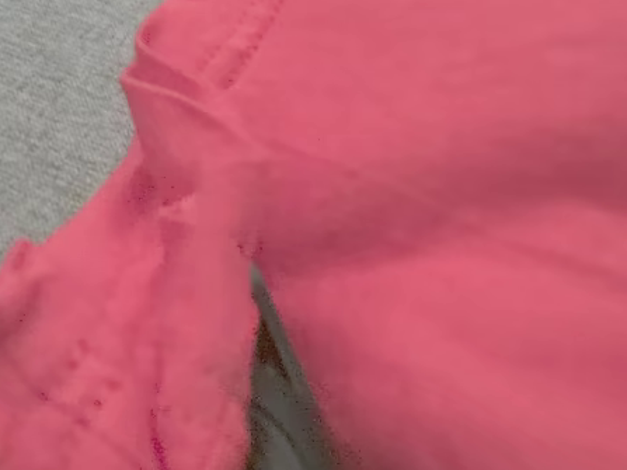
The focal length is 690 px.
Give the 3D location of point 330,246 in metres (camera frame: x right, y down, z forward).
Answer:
(0.002, 0.002, 0.113)

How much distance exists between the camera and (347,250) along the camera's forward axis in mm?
114

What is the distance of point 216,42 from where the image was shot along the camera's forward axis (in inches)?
5.21

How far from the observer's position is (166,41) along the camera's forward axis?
13.1 cm

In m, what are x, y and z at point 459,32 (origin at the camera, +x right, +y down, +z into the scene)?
(0.027, -0.038, 0.136)

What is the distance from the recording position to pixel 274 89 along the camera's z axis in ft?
0.420

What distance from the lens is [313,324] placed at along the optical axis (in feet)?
0.359

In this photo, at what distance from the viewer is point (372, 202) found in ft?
0.378

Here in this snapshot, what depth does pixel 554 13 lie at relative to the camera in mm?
136

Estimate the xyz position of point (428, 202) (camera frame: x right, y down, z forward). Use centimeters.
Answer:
(1.8, -0.5, 11.7)

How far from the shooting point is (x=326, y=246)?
113mm

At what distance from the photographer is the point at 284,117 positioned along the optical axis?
0.123 m
